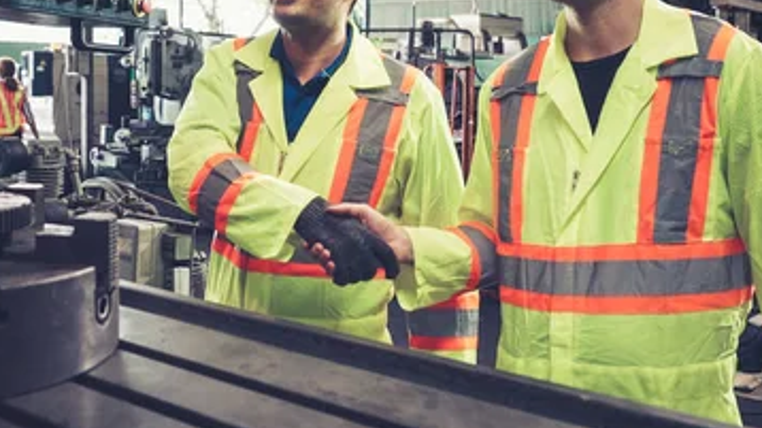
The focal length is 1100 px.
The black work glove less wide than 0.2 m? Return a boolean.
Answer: true
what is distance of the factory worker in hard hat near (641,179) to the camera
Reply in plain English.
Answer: Depth: 1.63 m.
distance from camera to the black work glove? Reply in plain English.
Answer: The black work glove sits about 1.57 m away.
